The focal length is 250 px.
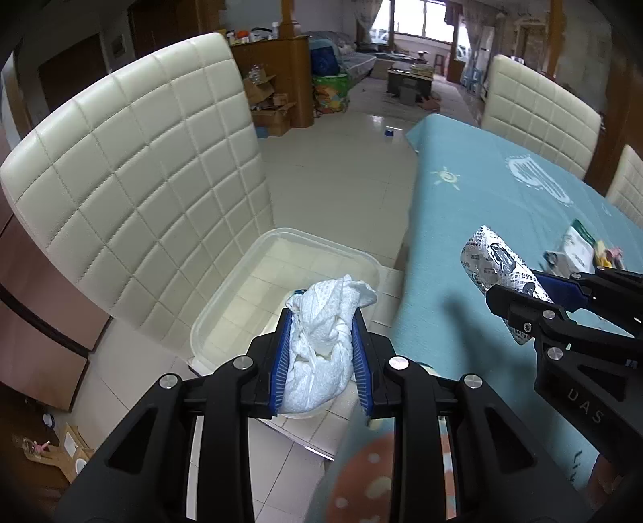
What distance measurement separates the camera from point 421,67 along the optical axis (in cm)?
223.2

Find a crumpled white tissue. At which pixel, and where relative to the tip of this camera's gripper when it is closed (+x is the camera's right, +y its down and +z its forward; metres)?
[321,341], offset (0.001, 0.000, -0.030)

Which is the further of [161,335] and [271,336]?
[161,335]

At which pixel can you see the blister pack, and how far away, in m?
(494, 261), 0.120 m

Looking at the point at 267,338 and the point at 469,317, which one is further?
the point at 469,317

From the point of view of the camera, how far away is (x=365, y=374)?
7.5 centimetres

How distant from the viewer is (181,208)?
329 mm

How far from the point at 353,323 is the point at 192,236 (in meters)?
0.350

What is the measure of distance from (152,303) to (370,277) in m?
0.348

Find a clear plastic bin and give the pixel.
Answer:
[225, 318]

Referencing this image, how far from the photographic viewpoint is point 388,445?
12.3 centimetres

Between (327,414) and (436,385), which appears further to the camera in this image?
(327,414)

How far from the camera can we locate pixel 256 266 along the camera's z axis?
425 millimetres

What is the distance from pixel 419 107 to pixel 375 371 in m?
3.268

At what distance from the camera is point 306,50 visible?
1.472 m

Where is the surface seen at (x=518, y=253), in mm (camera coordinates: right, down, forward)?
(214, -6, 207)

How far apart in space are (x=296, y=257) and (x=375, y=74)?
4.389m

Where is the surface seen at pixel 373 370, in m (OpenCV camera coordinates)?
(0.017, 0.037, 0.075)

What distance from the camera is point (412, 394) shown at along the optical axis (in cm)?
6.2

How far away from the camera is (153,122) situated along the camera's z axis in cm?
23.5
